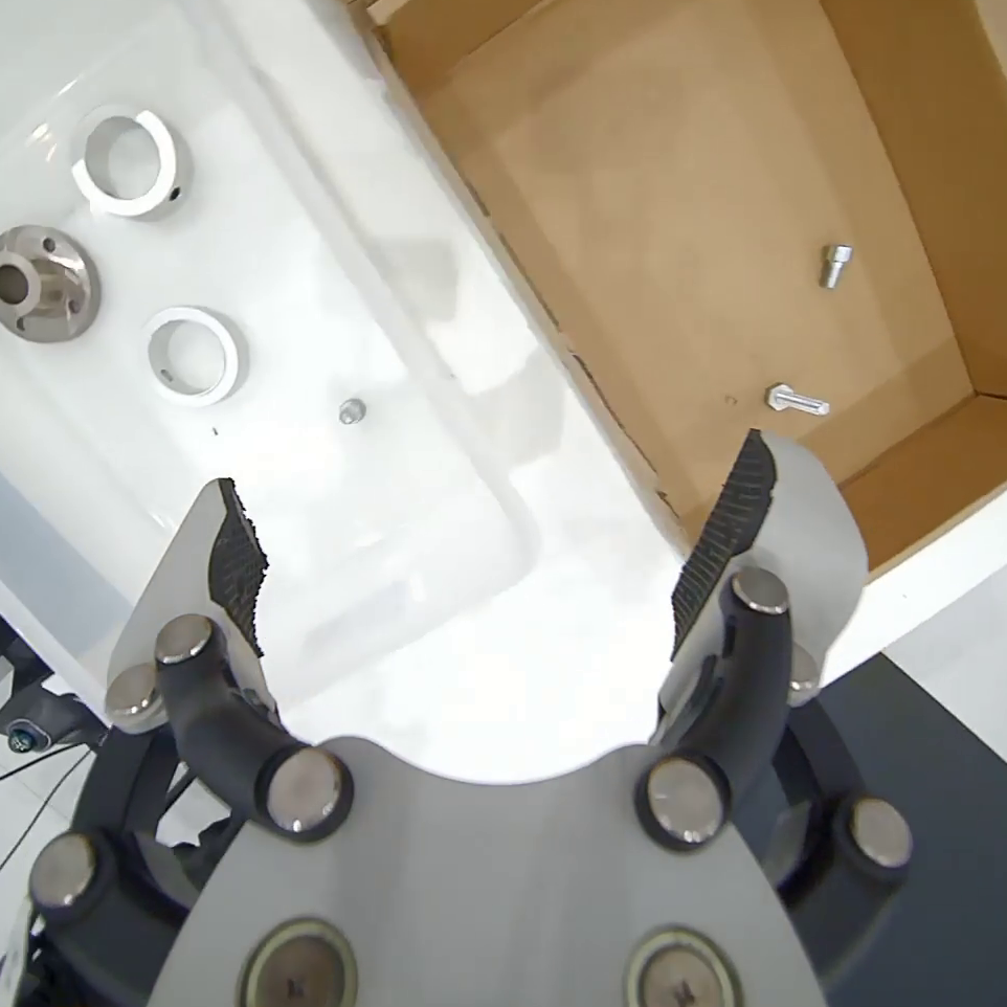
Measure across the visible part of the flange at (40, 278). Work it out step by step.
Physical span ≈ 5.5 cm
Endpoints: (40, 226), (40, 342)
Span in pixels = 342 - 226 = 116 px
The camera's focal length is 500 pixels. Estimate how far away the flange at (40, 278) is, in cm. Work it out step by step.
Depth = focal length · physical span / span in pixels = 500 · 5.5 / 116 = 23.7 cm
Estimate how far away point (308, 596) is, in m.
0.302
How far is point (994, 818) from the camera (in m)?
0.610
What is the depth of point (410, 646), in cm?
31.6
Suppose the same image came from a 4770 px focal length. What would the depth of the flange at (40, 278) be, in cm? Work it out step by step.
Depth = focal length · physical span / span in pixels = 4770 · 5.5 / 116 = 226.2 cm
